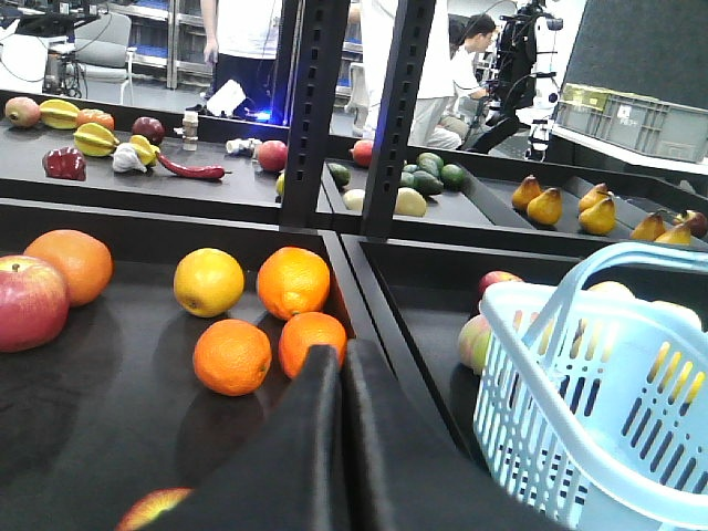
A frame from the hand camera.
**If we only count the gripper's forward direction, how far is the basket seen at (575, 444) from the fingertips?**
Approx. 155 millimeters.

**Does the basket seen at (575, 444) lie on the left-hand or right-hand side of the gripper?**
Right for the basket seen at (575, 444).

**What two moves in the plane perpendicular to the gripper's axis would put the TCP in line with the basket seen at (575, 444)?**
The gripper should go 140 millimeters right and 160 millimeters down.

